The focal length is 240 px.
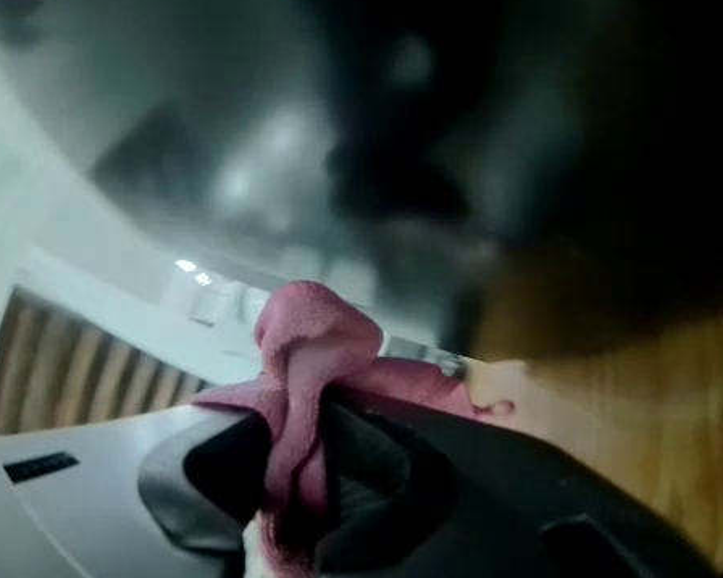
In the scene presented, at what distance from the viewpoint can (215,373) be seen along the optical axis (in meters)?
0.86

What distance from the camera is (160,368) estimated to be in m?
1.71

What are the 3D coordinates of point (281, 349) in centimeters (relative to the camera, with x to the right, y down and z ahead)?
(-3.3, 2.6, 9.8)

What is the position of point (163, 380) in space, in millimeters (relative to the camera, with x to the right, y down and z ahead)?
(-1766, 910, 1726)

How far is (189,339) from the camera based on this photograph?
0.95m

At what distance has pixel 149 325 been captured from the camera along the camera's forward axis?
852 millimetres

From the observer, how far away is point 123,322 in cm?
76.7

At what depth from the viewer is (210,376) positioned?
0.83m

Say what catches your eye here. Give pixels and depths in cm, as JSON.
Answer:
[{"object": "red cloth", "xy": [310, 331], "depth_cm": 9.9}]

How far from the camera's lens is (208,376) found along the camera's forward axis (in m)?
0.83

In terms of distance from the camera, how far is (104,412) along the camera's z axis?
1.18 metres
